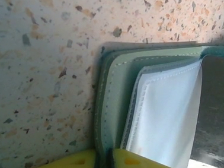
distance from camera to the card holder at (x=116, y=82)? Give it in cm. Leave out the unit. 8.1
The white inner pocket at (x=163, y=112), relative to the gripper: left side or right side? right
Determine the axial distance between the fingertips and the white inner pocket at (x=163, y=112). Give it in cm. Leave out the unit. 1.7
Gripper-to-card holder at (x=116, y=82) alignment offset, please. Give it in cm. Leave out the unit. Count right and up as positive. +0.4, +3.4
